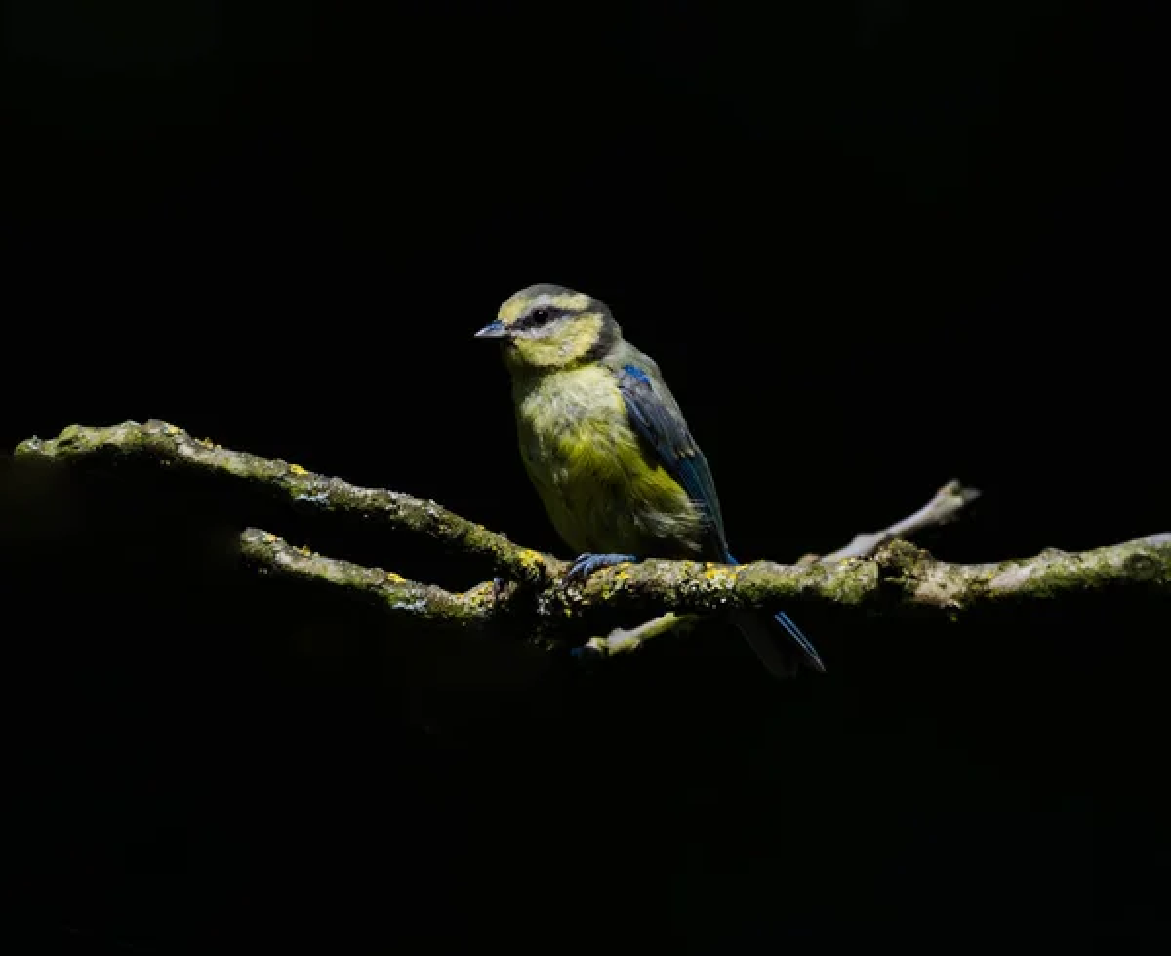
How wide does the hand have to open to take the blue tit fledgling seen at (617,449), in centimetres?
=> around 3.7 cm
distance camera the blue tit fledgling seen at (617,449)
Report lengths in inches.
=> around 15.7 in
